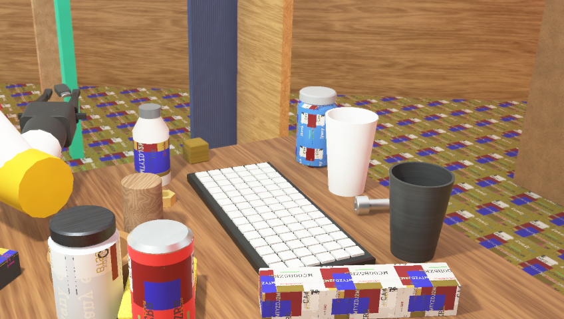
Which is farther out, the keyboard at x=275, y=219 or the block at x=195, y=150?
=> block
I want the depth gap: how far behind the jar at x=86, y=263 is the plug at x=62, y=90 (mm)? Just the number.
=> 374
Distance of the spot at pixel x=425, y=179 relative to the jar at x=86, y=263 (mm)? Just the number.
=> 399
